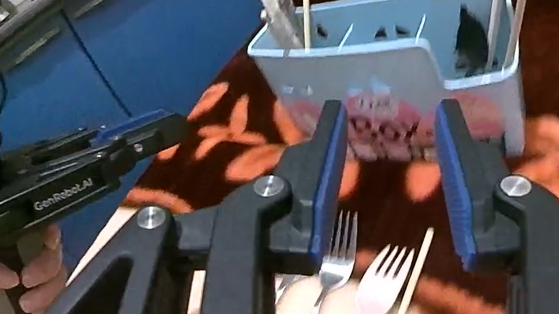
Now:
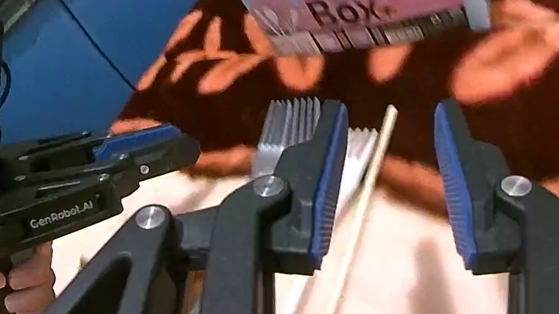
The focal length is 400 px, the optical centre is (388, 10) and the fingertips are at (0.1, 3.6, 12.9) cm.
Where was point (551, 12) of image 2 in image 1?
out of view
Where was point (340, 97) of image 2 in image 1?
[374, 212]
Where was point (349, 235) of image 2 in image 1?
out of view
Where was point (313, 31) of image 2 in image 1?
[351, 140]
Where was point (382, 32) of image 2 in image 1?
[421, 149]
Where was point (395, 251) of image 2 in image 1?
out of view
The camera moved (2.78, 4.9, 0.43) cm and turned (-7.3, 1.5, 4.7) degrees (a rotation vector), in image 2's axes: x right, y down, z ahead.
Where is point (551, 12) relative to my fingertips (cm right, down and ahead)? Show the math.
Match in image 1: out of view, so can't triangulate
Estimated depth ≈ 28.1 cm
Right of the camera ≈ 12.2 cm
Down from the camera ≈ 0.1 cm
Offset = (right, down, depth) - fingertips = (12.2, 0.1, 28.1) - (0.1, 3.6, 12.9) = (12.1, -3.5, 15.2) cm
Between the fingers? no
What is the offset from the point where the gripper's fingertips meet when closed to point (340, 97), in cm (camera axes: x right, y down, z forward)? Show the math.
Match in image 1: (374, 212)
Lens distortion: too large to triangulate
Estimated depth ≈ 26.6 cm
Right of the camera ≈ -3.3 cm
Down from the camera ≈ 5.9 cm
Offset = (right, down, depth) - fingertips = (-3.3, 5.9, 26.6) - (0.1, 3.6, 12.9) = (-3.4, 2.3, 13.7) cm
Between the fingers? no
